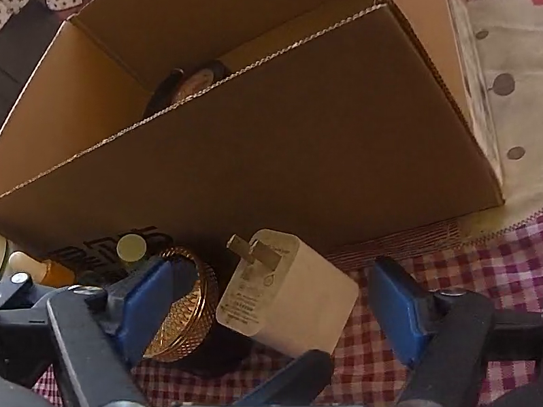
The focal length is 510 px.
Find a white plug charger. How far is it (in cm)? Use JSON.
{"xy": [290, 295], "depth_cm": 18.0}
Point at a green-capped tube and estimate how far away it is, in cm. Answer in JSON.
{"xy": [131, 247], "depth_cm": 24.1}
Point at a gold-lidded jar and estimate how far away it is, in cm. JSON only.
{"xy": [184, 315], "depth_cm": 20.5}
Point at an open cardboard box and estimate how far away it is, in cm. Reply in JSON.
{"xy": [276, 131], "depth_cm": 16.7}
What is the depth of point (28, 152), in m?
0.34
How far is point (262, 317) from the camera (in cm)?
17.5
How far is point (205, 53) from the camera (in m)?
0.41
